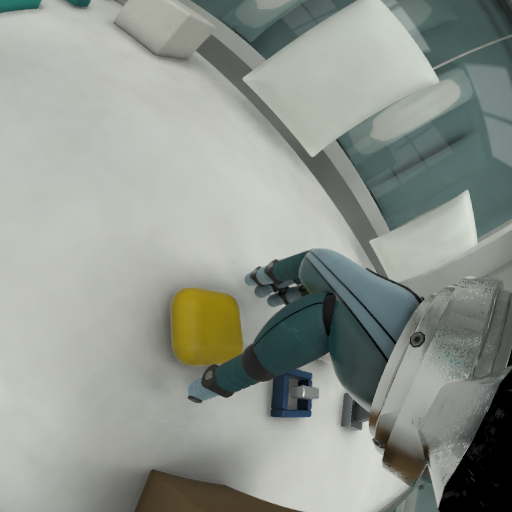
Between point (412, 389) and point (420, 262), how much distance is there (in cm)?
67.5

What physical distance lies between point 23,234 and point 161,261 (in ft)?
0.35

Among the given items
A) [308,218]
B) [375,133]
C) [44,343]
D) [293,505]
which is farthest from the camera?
[375,133]

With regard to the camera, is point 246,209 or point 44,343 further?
point 246,209

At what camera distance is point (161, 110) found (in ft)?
0.75

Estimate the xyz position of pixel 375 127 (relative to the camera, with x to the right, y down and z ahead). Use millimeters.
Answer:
(499, -537, 733)

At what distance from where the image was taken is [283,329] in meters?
0.08

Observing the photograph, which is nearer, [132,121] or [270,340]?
[270,340]

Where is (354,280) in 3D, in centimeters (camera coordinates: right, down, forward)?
(3.6, 0.9, 7.6)

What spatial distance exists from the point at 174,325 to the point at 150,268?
0.155 ft

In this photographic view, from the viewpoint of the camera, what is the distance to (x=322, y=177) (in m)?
1.08

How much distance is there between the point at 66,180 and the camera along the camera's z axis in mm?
116

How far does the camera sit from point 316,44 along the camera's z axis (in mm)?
273

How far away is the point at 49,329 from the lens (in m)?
0.08

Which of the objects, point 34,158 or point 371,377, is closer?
point 371,377

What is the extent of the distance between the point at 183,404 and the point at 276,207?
29.5 cm

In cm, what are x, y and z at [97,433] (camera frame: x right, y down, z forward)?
(-8.8, 9.9, 7.3)

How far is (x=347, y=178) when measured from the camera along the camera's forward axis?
0.89m

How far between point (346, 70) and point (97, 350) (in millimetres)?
512

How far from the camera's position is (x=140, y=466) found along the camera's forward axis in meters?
0.08

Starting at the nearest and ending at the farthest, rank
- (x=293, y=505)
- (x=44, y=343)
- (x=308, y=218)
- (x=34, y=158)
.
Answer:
(x=44, y=343)
(x=34, y=158)
(x=293, y=505)
(x=308, y=218)

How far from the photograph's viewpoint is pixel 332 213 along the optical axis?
2.000ft

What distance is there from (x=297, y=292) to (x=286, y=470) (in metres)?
0.18
